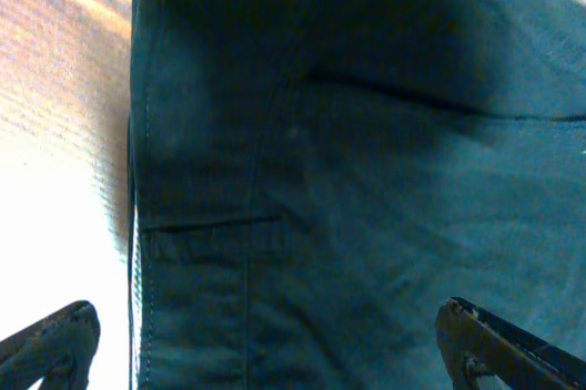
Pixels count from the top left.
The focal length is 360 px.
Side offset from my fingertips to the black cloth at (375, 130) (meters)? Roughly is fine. 0.05 m right
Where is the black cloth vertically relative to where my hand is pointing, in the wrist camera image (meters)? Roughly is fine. 0.02 m up
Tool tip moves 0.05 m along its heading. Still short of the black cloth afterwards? yes
